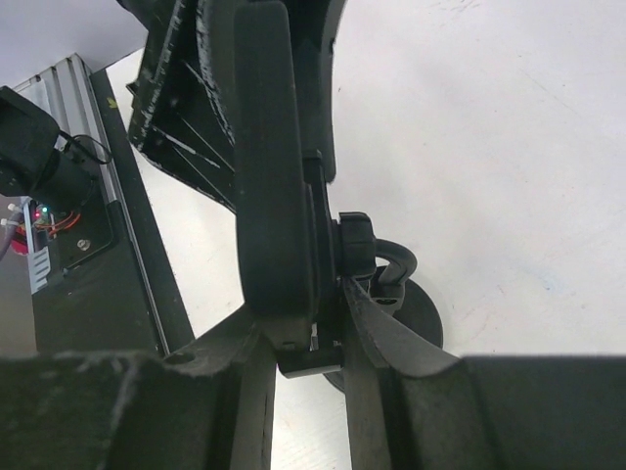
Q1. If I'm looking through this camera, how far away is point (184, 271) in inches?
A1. 16 inches

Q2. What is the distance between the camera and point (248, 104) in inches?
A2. 3 inches

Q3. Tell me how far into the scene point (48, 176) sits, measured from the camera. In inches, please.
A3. 17 inches

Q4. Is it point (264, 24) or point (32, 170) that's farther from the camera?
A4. point (32, 170)

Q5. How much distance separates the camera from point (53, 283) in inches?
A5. 17 inches

